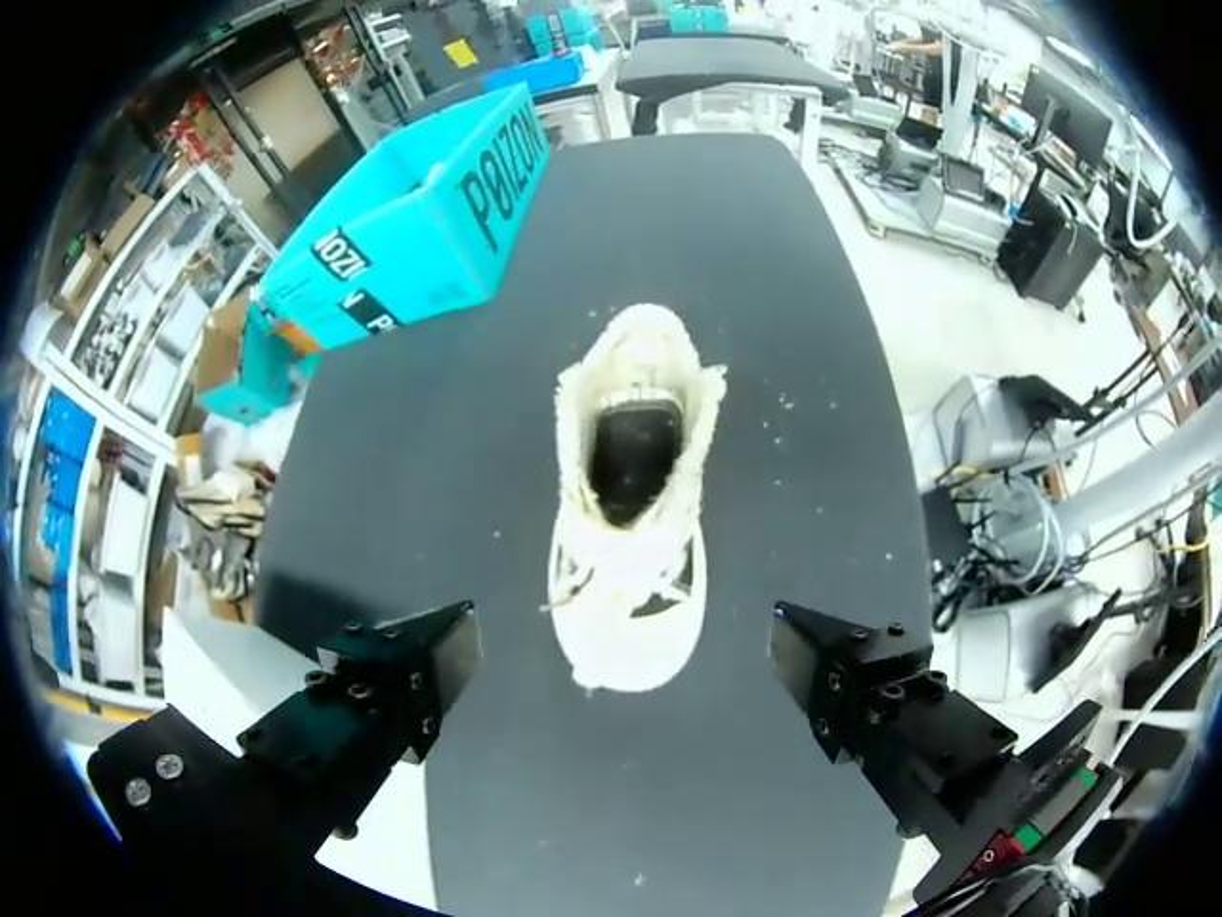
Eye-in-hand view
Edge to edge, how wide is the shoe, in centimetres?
7.1 cm.
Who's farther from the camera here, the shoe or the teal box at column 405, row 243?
The teal box.
